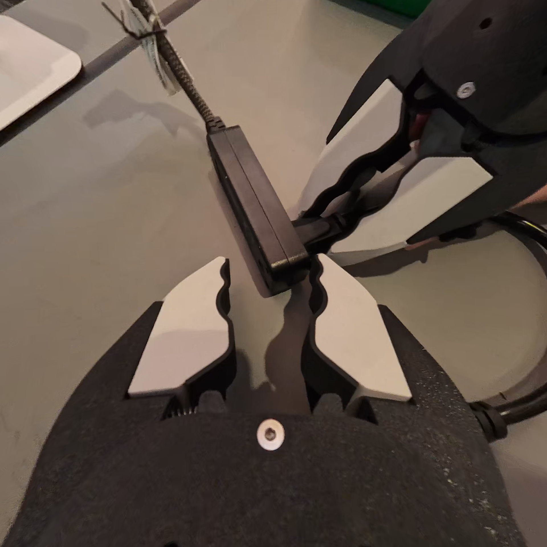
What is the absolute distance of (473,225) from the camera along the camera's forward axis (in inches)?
6.26

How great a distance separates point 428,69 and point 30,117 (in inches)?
12.66

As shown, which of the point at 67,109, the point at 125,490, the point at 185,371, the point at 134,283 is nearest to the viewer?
the point at 125,490

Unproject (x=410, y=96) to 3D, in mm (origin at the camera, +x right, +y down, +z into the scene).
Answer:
(70, -90, 117)

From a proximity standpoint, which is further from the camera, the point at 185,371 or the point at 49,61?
the point at 49,61

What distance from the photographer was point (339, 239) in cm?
14.1

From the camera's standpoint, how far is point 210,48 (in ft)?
0.796

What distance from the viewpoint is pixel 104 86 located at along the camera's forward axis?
0.227 metres

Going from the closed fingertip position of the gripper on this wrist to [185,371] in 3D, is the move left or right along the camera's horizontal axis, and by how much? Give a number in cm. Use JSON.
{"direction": "left", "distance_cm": 2.4}

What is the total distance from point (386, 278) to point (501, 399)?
93 millimetres

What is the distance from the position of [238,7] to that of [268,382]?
0.395 m

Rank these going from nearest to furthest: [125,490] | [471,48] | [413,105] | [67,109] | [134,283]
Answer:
[125,490] → [471,48] → [413,105] → [134,283] → [67,109]

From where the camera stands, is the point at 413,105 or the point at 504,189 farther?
the point at 413,105

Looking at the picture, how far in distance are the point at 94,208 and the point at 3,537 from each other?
199mm

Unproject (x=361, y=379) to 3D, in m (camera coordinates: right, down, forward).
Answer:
(0.025, 0.030, 0.064)

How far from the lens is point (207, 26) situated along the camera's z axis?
0.255 m

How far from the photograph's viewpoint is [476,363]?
14.2cm

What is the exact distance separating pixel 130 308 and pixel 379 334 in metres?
0.155

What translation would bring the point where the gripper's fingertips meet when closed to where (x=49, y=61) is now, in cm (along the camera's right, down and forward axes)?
(-22.7, -20.8, 9.0)

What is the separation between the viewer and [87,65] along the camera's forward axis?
0.237 m

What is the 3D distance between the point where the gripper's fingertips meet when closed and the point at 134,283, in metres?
0.100

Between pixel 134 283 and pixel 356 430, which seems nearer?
pixel 356 430

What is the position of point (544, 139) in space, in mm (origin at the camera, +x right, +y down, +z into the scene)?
(103, -51, 87)

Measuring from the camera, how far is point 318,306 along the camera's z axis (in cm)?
10.1

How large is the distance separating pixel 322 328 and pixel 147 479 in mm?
59

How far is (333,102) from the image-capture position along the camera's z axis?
21.5 cm

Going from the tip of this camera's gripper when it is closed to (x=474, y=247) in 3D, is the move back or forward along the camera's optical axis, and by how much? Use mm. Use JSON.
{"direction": "forward", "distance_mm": 22}
